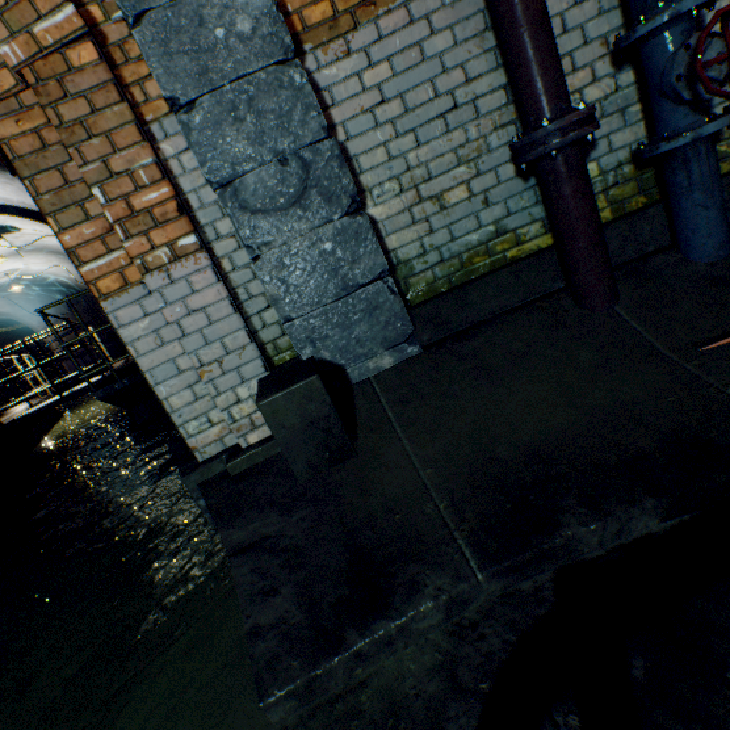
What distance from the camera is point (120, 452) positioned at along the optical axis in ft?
20.5

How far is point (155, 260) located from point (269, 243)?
60 cm

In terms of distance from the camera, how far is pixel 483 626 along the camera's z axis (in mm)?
1306

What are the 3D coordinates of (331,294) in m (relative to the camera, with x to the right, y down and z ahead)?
(-0.19, -0.39, 2.32)

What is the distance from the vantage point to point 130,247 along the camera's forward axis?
2.14m

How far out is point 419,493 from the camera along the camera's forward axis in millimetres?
1799

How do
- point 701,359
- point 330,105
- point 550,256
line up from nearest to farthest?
1. point 701,359
2. point 330,105
3. point 550,256

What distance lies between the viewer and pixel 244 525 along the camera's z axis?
6.48 feet

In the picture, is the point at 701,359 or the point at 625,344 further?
the point at 625,344

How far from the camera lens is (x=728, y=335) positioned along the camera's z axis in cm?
187

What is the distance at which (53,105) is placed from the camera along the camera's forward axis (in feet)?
6.41

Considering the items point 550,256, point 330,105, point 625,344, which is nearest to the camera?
point 625,344

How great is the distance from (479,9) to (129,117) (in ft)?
6.06

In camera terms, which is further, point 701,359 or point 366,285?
point 366,285

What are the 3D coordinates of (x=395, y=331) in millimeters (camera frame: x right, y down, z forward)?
(176, -192, 2425)

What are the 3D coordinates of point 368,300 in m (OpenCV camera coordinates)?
(0.02, -0.36, 2.36)

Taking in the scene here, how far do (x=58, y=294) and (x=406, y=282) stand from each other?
1745 centimetres

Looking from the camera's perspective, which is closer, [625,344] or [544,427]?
[544,427]

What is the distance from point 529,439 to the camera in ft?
5.98

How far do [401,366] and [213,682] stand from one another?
1669 mm

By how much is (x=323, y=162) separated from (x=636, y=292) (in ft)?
5.79

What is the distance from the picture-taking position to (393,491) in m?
1.86

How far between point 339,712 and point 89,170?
249 centimetres
